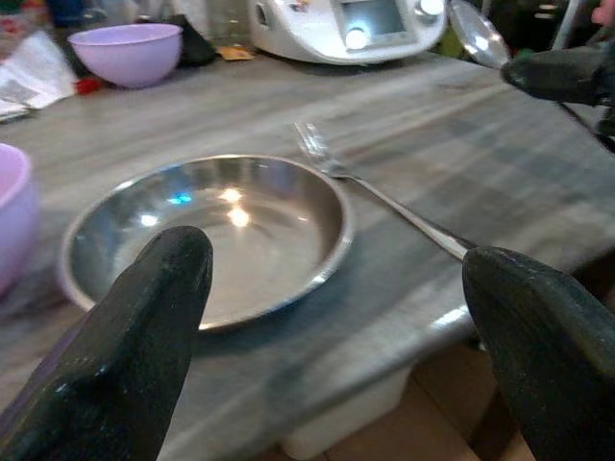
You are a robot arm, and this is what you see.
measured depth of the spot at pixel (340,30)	52.8 cm.
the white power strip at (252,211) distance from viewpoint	White power strip not found.
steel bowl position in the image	(259,254)
